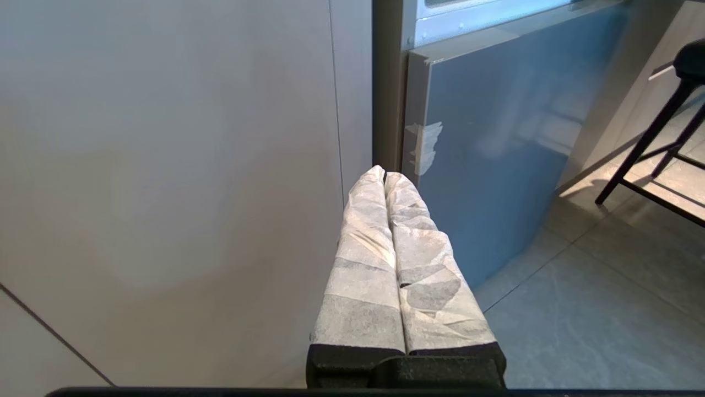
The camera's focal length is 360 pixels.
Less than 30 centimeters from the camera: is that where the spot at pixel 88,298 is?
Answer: no
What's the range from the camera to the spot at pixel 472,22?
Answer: about 61.1 centimeters
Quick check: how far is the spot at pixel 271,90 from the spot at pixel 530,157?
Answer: about 66.9 centimeters
